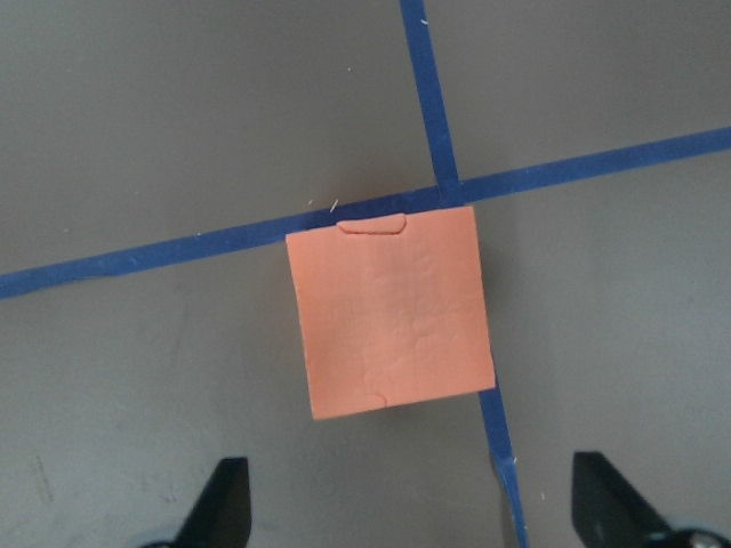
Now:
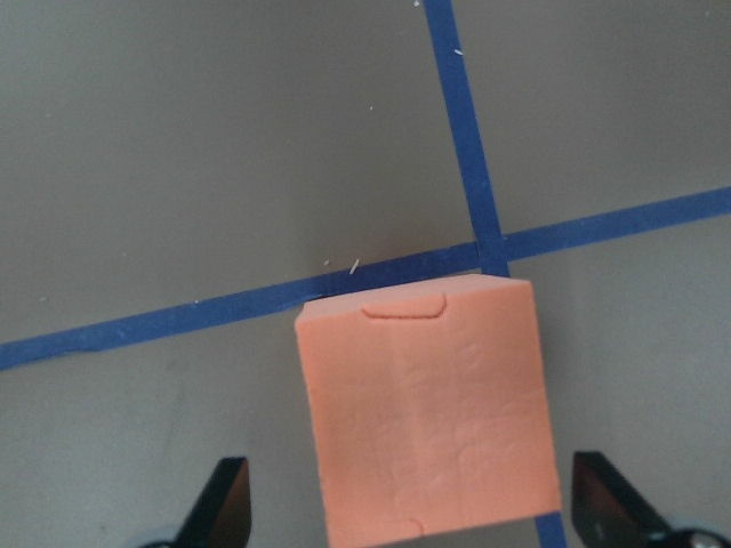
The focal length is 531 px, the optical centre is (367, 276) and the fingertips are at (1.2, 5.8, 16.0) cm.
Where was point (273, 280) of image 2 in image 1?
[265, 216]
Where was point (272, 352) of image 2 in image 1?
[264, 277]
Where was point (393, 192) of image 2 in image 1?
[367, 143]
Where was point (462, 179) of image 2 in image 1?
[426, 133]
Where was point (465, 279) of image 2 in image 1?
[424, 212]
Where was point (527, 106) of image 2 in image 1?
[483, 69]
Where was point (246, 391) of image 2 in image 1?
[241, 310]
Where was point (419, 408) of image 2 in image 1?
[384, 305]
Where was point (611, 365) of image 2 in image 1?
[549, 292]
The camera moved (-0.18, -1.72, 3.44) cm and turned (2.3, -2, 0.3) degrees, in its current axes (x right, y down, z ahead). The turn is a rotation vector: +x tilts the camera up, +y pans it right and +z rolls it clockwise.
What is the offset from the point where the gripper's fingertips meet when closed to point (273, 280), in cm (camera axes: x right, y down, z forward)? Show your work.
Match in image 1: (265, 216)
Lens distortion: small
Corrected for the turn = (265, 216) rotated by (-2.3, 2, -0.3) degrees = (284, 238)
Parallax in y = 238 - 280 = -42 px
Pixels from centre = 238 - 276 = -38 px
Depth = (focal length * move down - pixels from centre * move ahead) / parallax = (531 * (-1.72) - (-38) * 3.44) / (-42) = (-913.32 - (-130.72)) / (-42) = -782.6 / (-42) = 18.6 cm
Right of the camera = (x - centre x) * depth / focal length = (273 - 367) * 18.6 / 531 = -3.3 cm
Down from the camera = (y - centre y) * depth / focal length = (280 - 276) * 18.6 / 531 = 0.1 cm
Offset = (right, down, depth) - fingertips = (-3.3, 0.1, 18.6) - (1.2, 5.8, 16.0) = (-4.5, -5.7, 2.6) cm
Between the fingers? no
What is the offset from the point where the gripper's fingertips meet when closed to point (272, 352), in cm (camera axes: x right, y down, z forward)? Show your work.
Match in image 1: (264, 277)
Lens distortion: small
Corrected for the turn = (264, 277) rotated by (-2.3, 2, -0.3) degrees = (283, 299)
Parallax in y = 299 - 352 = -53 px
Pixels from centre = 299 - 276 = 23 px
Depth = (focal length * move down - pixels from centre * move ahead) / parallax = (531 * (-1.72) - 23 * 3.44) / (-53) = (-913.32 - 79.12) / (-53) = -992.44 / (-53) = 18.7 cm
Right of the camera = (x - centre x) * depth / focal length = (272 - 367) * 18.7 / 531 = -3.3 cm
Down from the camera = (y - centre y) * depth / focal length = (352 - 276) * 18.7 / 531 = 2.7 cm
Offset = (right, down, depth) - fingertips = (-3.3, 2.7, 18.7) - (1.2, 5.8, 16.0) = (-4.5, -3.1, 2.7) cm
Between the fingers? no
